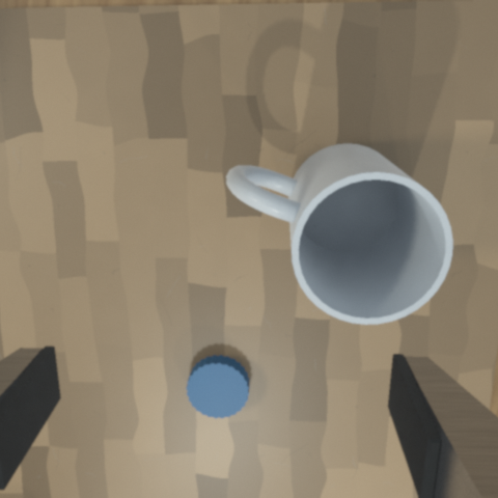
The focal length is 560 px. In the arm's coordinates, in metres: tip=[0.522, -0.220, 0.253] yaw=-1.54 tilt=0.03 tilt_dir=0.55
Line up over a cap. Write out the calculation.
Cap: at (218, 386)
Going straight down, the gripper lands at: (257, 190)
Offset right in the image ≈ -0.024 m
Offset up in the image ≈ -0.129 m
Image right, in the arm's axes = (cos(yaw), sin(yaw)) = (cos(-1.54), sin(-1.54)) = (0.031, -1.000)
Image up, in the arm's axes = (-sin(yaw), cos(yaw)) = (1.000, 0.031)
Move = offset right × image right + offset up × image up = -0.024 × (0.031, -1.000) + (-0.129) × (1.000, 0.031) = (-0.130, 0.020) m
Target = tip + move = (0.522, -0.220) + (-0.130, 0.020) = (0.392, -0.200) m
Distance to move = √((-0.130)² + 0.020²) = 0.132 m
Lined up before moving (within 0.02 m)? 0.132 ≥ 0.02, so no
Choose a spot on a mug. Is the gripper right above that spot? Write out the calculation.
Mug: at (356, 231)
Going straight down, the gripper lands at: (257, 190)
Offset right in the image ≈ 0.060 m
Offset up in the image ≈ -0.024 m
Image right, in the arm's axes = (cos(yaw), sin(yaw)) = (cos(-1.54), sin(-1.54)) = (0.031, -1.000)
Image up, in the arm's axes = (-sin(yaw), cos(yaw)) = (1.000, 0.031)
Move = offset right × image right + offset up × image up = 0.060 × (0.031, -1.000) + (-0.024) × (1.000, 0.031) = (-0.022, -0.061) m
Target = tip + move = (0.522, -0.220) + (-0.022, -0.061) = (0.500, -0.281) m
Distance to move = √((-0.022)² + (-0.061)²) = 0.065 m
Lined up (within 0.02 m)? 0.065 ≥ 0.02, so no
